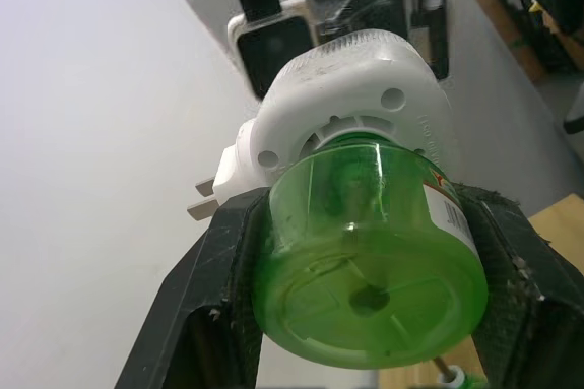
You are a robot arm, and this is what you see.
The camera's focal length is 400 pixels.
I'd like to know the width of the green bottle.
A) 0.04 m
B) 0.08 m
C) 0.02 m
A

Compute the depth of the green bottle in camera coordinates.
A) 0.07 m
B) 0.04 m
A

